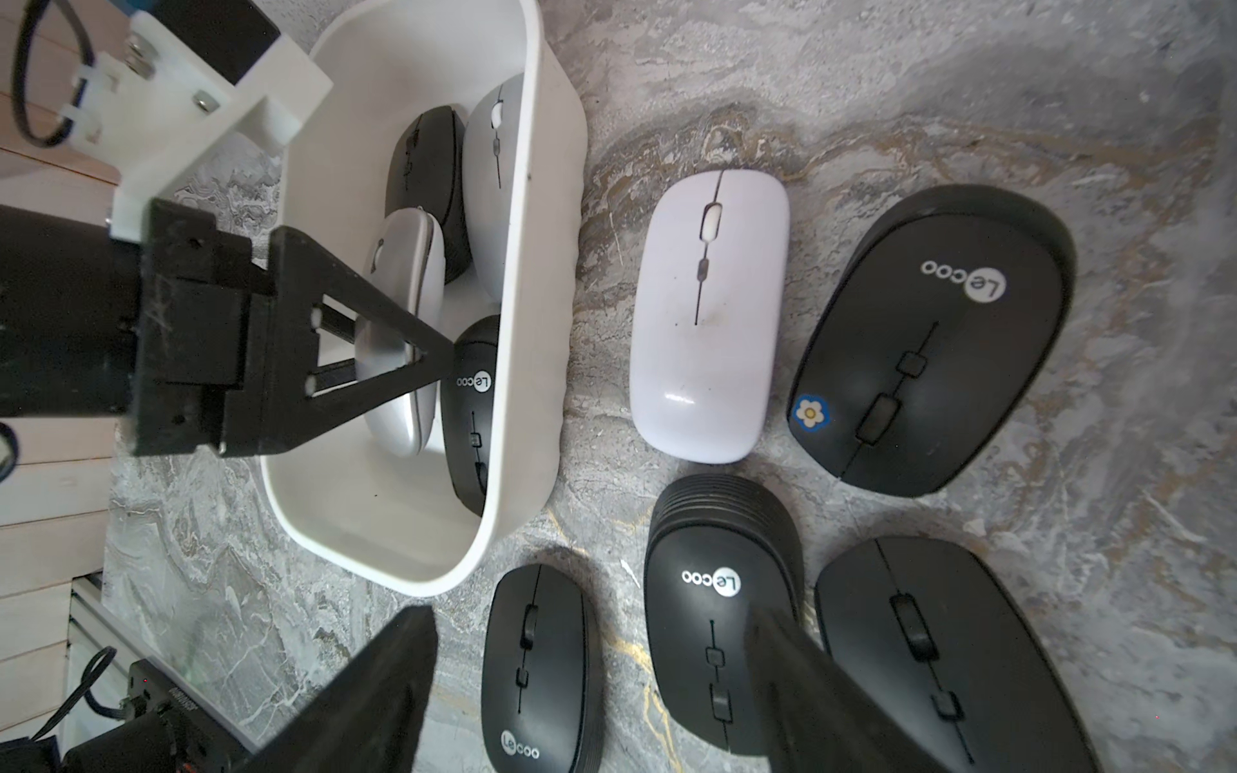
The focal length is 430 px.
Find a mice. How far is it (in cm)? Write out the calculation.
Position in the image: (706, 315)
Endpoints: (635, 305), (778, 322)
Apparent span = √((778 − 635)² + (322 − 305)²) = 144 px
True span ≈ 5.6 cm
Depth = focal length × true span / apparent span = 430 × 5.6 / 144 = 16.7 cm
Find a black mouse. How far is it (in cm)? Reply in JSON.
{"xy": [942, 320], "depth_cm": 13.0}
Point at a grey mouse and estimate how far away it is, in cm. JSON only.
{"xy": [491, 133], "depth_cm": 21.9}
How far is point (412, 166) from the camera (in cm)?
23.9
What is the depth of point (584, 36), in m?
0.227
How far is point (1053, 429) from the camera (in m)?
0.140
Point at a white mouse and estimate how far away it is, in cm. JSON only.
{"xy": [406, 259], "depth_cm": 18.8}
